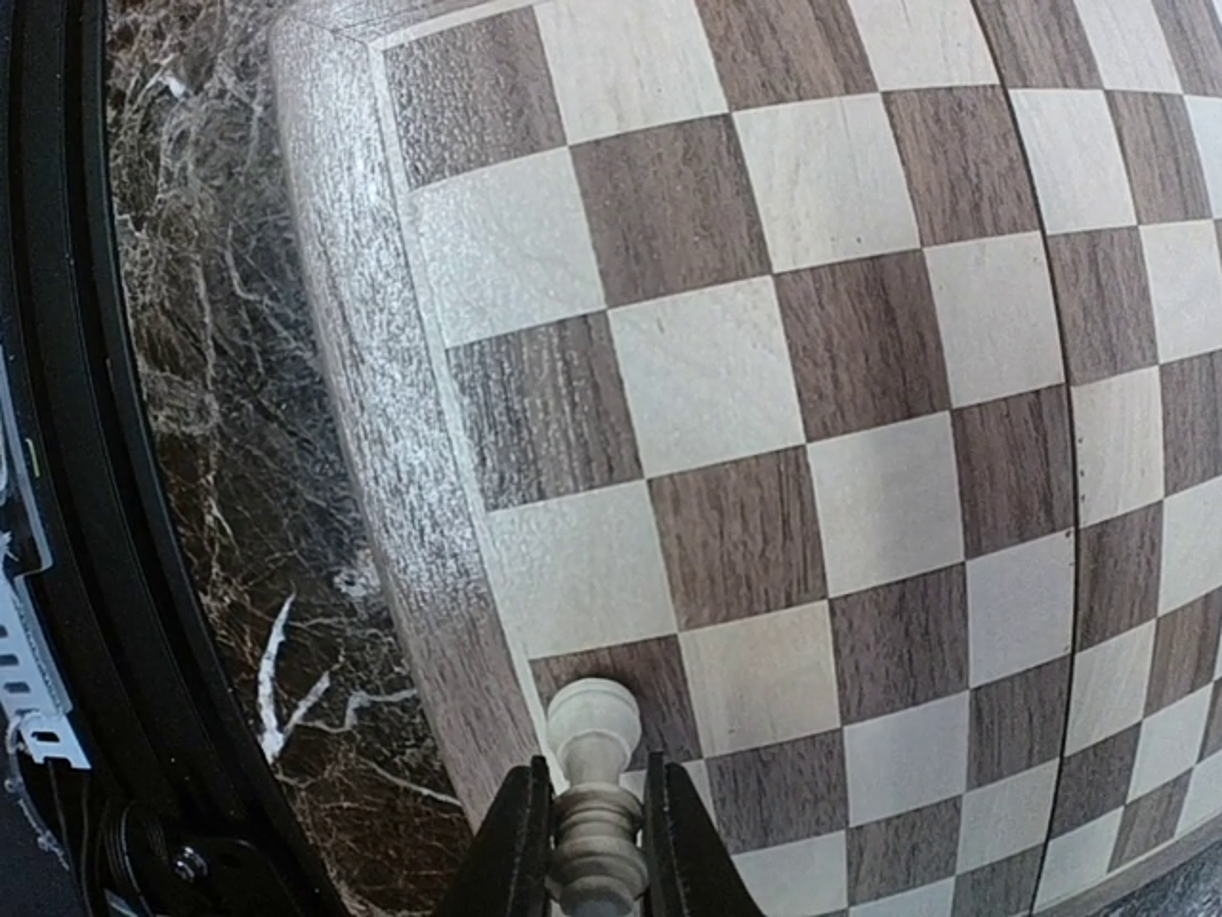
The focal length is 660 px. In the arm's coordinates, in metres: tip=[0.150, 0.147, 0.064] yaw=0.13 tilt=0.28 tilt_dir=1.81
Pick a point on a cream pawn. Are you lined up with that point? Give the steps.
Cream pawn: at (594, 765)
Spot straight below the gripper: (599, 723)
Error right in the picture ≈ 0.000 m
Error up in the picture ≈ 0.001 m
Picture right, in the arm's axes = (cos(yaw), sin(yaw)) = (cos(0.13), sin(0.13)) = (0.992, 0.130)
Picture up, in the arm's axes = (-sin(yaw), cos(yaw)) = (-0.130, 0.992)
Move = error right * picture right + error up * picture up = 0.000 * (0.992, 0.130) + 0.001 * (-0.130, 0.992) = (0.000, 0.001) m
New position = tip + move = (0.150, 0.147) + (0.000, 0.001) = (0.150, 0.148) m
Length of the move = sqrt(0.000^2 + 0.001^2) = 0.001 m
Lined up (within 0.02 m)? 0.001 < 0.02, so yes
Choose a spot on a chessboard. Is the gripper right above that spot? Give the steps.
Chessboard: at (764, 344)
Spot straight below the gripper: (599, 723)
Error right in the picture ≈ 0.029 m
Error up in the picture ≈ 0.069 m
Picture right, in the arm's axes = (cos(yaw), sin(yaw)) = (cos(0.13), sin(0.13)) = (0.992, 0.130)
Picture up, in the arm's axes = (-sin(yaw), cos(yaw)) = (-0.130, 0.992)
Move = error right * picture right + error up * picture up = 0.029 * (0.992, 0.130) + 0.069 * (-0.130, 0.992) = (0.020, 0.072) m
New position = tip + move = (0.150, 0.147) + (0.020, 0.072) = (0.170, 0.219) m
Length of the move = sqrt(0.020^2 + 0.072^2) = 0.075 m
Lined up (within 0.02 m)? 0.075 >= 0.02, so no
